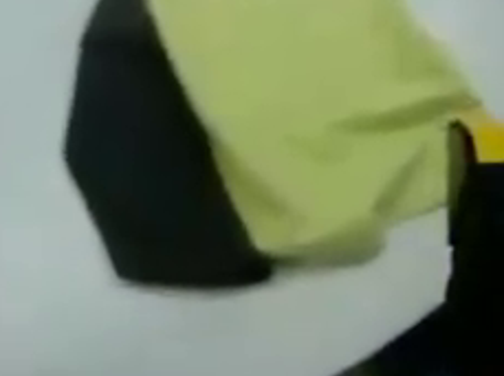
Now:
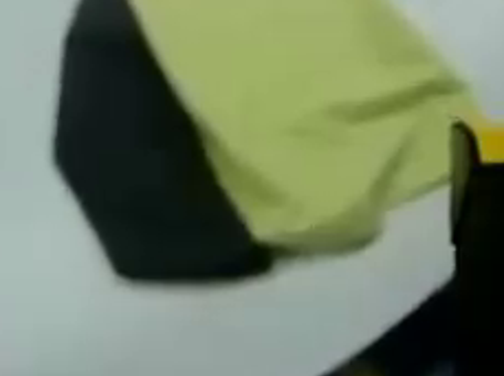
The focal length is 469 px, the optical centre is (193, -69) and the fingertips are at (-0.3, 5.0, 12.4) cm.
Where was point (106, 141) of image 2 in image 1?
[116, 145]
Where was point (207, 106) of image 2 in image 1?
[218, 113]
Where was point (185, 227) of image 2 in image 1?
[190, 234]
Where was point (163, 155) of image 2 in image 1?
[171, 160]
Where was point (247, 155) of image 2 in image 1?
[254, 163]
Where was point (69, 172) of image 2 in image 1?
[78, 175]
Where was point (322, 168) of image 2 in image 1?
[328, 179]
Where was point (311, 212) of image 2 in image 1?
[315, 223]
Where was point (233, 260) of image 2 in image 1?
[235, 269]
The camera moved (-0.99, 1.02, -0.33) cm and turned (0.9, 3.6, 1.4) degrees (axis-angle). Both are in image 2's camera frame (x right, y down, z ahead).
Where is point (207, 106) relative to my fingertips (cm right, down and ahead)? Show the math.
Same point in image 1: (218, 113)
Lens distortion: small
Without the rotation = (218, 113) rotated by (-0.9, -3.6, -1.4) degrees = (193, 121)
Disparity in y = 121 - 106 = 15 px
Pixels from centre = 121 - (-69) = 190 px
Depth = (focal length × move down - pixels from centre × move ahead) / disparity = (469 × 1.02 - 190 × (-0.33)) / 15 = (478.38 - (-62.7)) / 15 = 541.08 / 15 = 36.1 cm
Right of the camera ≈ 1.2 cm
Down from the camera ≈ 14.1 cm
From the fingertips = (right, down, depth) - fingertips = (1.2, 14.1, 36.1) - (-0.3, 5.0, 12.4) = (1.5, 9.1, 23.7) cm
If I closed now, would that point be between the fingertips? no
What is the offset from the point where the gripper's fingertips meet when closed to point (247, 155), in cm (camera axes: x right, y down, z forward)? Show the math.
Same point in image 1: (254, 163)
Lens distortion: too large to triangulate
Estimated depth ≈ 31.7 cm
Right of the camera ≈ 4.0 cm
Down from the camera ≈ 16.5 cm
From the fingertips = (right, down, depth) - fingertips = (4.0, 16.5, 31.7) - (-0.3, 5.0, 12.4) = (4.3, 11.5, 19.3) cm
If I closed now, would that point be between the fingertips? no
